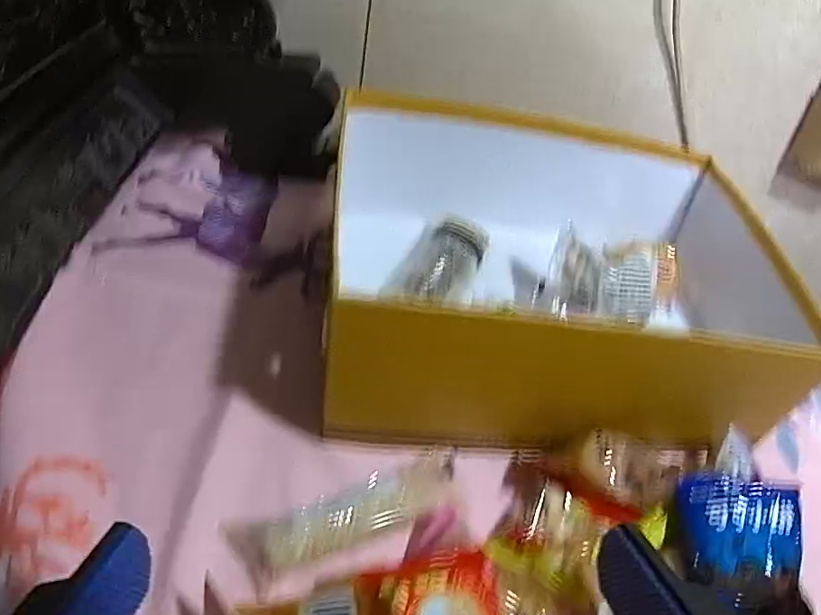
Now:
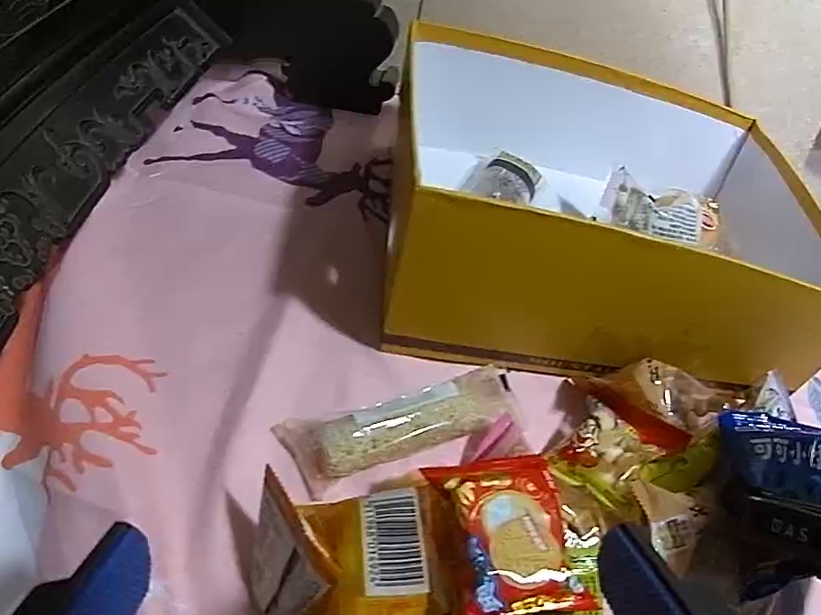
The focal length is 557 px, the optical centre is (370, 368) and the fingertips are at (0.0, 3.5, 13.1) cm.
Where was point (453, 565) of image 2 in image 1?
out of view
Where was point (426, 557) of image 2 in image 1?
out of view
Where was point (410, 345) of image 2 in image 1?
[353, 436]
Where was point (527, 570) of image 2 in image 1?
out of view
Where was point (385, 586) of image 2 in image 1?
out of view
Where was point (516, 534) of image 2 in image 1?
out of view
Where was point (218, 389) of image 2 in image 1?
[165, 491]
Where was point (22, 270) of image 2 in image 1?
out of view
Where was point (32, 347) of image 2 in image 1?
out of view
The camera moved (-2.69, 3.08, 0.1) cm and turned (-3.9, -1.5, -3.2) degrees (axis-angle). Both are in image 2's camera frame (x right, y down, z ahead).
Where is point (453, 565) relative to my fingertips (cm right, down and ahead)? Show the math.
In image 1: out of view, so can't triangulate
Depth by eye ~ 21.2 cm
Right of the camera ~ 3.3 cm
Down from the camera ~ 7.9 cm
From the fingertips = (right, down, depth) - fingertips = (3.3, 7.9, 21.2) - (0.0, 3.5, 13.1) = (3.3, 4.4, 8.1) cm
Between the fingers? no
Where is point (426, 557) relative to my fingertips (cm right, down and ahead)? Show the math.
In image 1: out of view, so can't triangulate
Depth by eye ~ 21.4 cm
Right of the camera ~ 2.3 cm
Down from the camera ~ 7.6 cm
From the fingertips = (right, down, depth) - fingertips = (2.3, 7.6, 21.4) - (0.0, 3.5, 13.1) = (2.3, 4.1, 8.3) cm
Between the fingers? no
